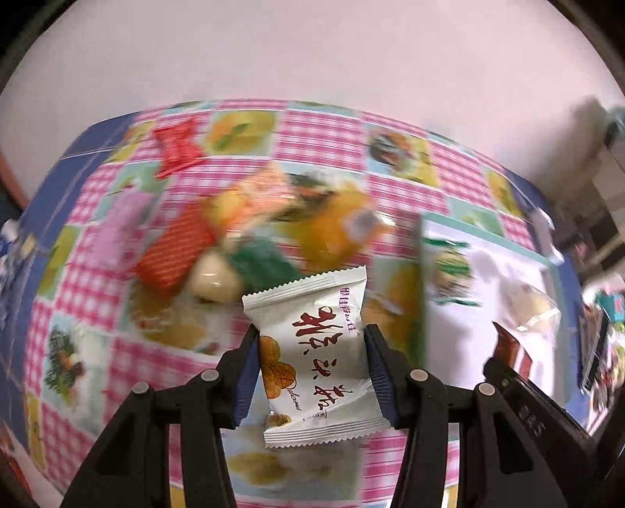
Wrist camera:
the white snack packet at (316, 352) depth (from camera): 10.4 centimeters.
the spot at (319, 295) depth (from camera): 11.3 centimeters.
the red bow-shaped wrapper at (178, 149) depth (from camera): 24.5 centimeters.
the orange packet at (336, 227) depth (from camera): 20.0 centimeters.
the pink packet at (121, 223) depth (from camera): 19.1 centimeters.
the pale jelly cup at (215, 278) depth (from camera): 18.0 centimeters.
